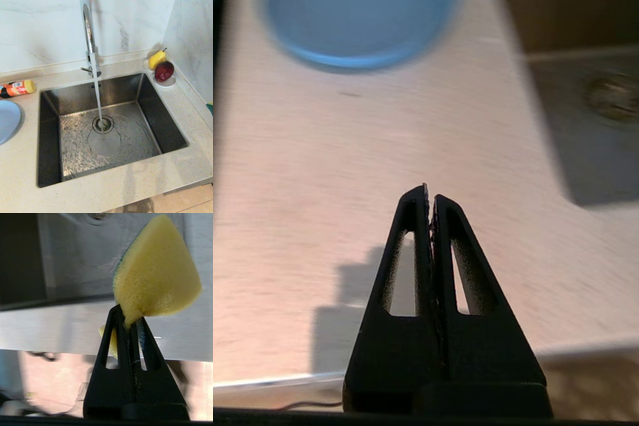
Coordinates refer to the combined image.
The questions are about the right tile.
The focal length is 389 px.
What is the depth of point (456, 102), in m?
0.350
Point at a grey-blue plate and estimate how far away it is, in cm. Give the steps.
Position in the image: (359, 30)
Endpoints: (274, 35), (439, 35)
Span in the image = 439 - 274 = 165 px
Actual span: about 15.4 cm
Depth = focal length * actual span / span in the image = 389 * 15.4 / 165 = 36.3 cm
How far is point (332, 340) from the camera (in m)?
0.265
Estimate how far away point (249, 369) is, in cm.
25.7
